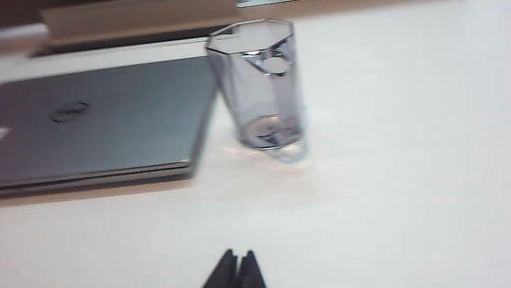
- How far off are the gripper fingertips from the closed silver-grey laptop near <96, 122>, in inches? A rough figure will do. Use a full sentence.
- The closed silver-grey laptop near <96, 122> sits 15 inches from the gripper's fingertips.
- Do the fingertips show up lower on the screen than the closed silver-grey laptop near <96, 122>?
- Yes.
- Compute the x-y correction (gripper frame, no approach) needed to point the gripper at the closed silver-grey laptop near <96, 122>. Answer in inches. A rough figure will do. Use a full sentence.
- Aligning the claw with the closed silver-grey laptop near <96, 122> in the tool frame takes 8 inches to the left and 6 inches down.
